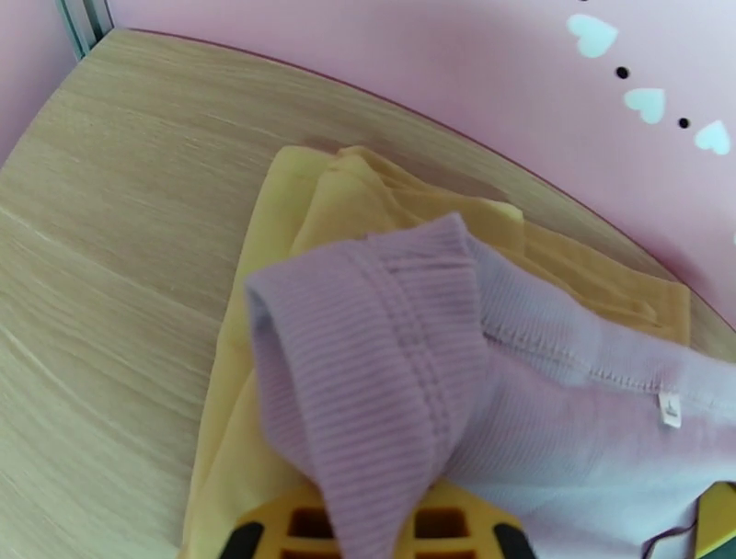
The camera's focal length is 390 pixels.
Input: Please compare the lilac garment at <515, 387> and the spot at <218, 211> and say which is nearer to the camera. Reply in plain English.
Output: Depth-wise, of the lilac garment at <515, 387> and the spot at <218, 211>, the nearer is the lilac garment at <515, 387>.
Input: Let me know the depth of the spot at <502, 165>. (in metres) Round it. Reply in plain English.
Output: The spot at <502, 165> appears at a camera distance of 0.20 metres.
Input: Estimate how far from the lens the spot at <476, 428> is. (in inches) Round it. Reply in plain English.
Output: In camera coordinates, the spot at <476, 428> has a depth of 4 inches.
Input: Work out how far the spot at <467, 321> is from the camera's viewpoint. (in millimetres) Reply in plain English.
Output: The camera is separated from the spot at <467, 321> by 90 millimetres.
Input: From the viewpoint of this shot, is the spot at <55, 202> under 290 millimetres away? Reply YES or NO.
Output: YES.
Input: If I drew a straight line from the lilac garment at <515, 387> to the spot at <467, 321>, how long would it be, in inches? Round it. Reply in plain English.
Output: Between the lilac garment at <515, 387> and the spot at <467, 321>, the distance is 1 inch.
